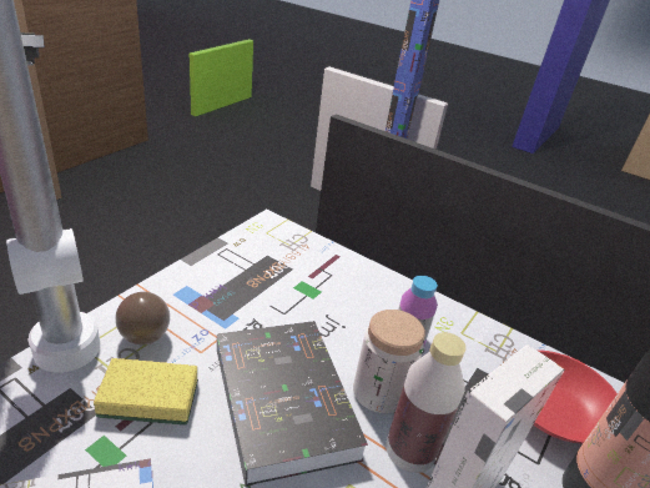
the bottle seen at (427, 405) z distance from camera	0.500 m
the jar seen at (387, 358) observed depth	0.562 m
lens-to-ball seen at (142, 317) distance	0.618 m
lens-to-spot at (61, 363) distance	0.593 m
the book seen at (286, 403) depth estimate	0.574 m
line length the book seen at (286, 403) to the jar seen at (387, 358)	0.122 m
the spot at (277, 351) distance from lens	0.636 m
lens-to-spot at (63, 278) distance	0.544 m
